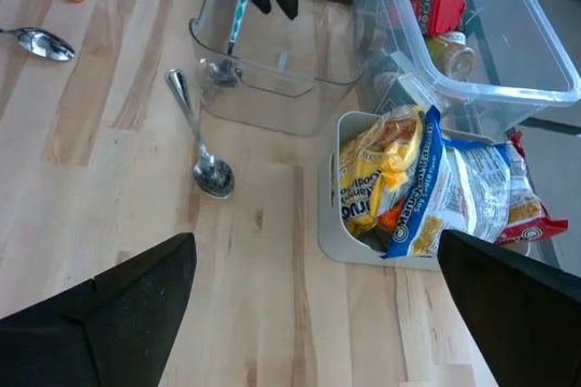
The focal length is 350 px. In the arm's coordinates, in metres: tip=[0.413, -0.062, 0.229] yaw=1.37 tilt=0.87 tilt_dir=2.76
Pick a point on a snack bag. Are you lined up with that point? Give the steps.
Snack bag: at (379, 155)
Where the gripper would land if lowered straight down: (249, 333)
Gap right in the picture ≈ 0.094 m
Gap up in the picture ≈ 0.139 m
Picture right, in the arm's axes = (cos(yaw), sin(yaw)) = (cos(1.37), sin(1.37)) = (0.199, 0.980)
Picture up, in the arm's axes = (-sin(yaw), cos(yaw)) = (-0.980, 0.199)
Move = gap right · picture right + gap up · picture up = 0.094 · (0.199, 0.980) + 0.139 · (-0.980, 0.199) = (-0.118, 0.120) m
Goal = tip + move = (0.413, -0.062) + (-0.118, 0.120) = (0.295, 0.058) m
Length of the move = √((-0.118)² + 0.120²) = 0.168 m
Lined up (within 0.02 m)? 0.168 ≥ 0.02, so no
